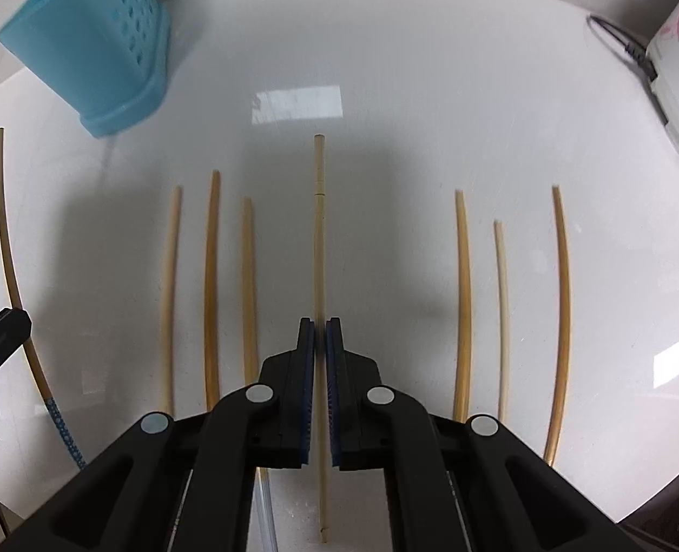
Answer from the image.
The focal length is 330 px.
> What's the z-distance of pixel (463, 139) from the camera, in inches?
7.4
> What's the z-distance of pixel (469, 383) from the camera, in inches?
6.4
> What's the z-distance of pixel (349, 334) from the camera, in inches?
6.6
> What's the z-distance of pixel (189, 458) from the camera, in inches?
2.5
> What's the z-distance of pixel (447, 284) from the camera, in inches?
6.8
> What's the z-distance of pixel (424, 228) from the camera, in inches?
7.0
